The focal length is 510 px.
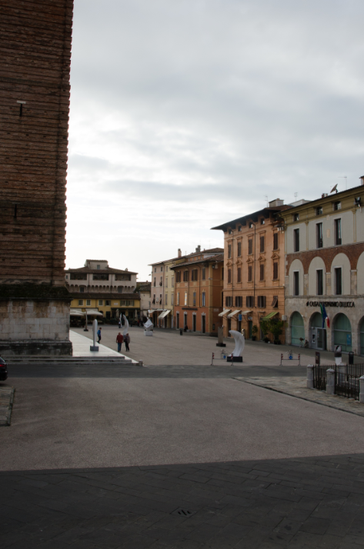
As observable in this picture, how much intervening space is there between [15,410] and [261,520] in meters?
9.76

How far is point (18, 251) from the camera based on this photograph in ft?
94.9

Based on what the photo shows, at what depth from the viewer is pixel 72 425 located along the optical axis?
526 inches

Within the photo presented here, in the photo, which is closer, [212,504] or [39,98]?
[212,504]

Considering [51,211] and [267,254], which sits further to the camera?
[267,254]

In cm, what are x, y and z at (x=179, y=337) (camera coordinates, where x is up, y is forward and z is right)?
(-685, 5696, -23)

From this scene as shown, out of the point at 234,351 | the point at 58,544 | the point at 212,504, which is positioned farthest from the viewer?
the point at 234,351

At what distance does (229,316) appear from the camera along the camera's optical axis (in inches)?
2158

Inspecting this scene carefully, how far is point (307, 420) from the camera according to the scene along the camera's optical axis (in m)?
14.7

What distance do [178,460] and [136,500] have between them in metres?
2.36

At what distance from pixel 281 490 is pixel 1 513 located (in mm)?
4412

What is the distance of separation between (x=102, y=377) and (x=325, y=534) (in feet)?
54.1

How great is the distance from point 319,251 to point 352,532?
3484cm

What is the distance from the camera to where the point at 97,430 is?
42.2 ft

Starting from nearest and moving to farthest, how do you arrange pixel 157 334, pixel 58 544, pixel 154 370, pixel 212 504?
1. pixel 58 544
2. pixel 212 504
3. pixel 154 370
4. pixel 157 334

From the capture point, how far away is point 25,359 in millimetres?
27397

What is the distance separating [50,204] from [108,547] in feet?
81.5

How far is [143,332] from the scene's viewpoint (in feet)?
212

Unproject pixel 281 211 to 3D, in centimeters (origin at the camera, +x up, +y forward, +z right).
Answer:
(578, 4571, 903)

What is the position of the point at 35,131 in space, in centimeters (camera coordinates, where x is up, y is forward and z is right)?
(829, 2908, -847)

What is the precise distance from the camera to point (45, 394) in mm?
17898

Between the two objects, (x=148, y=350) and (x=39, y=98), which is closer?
(x=39, y=98)

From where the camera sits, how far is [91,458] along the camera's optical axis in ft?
34.7
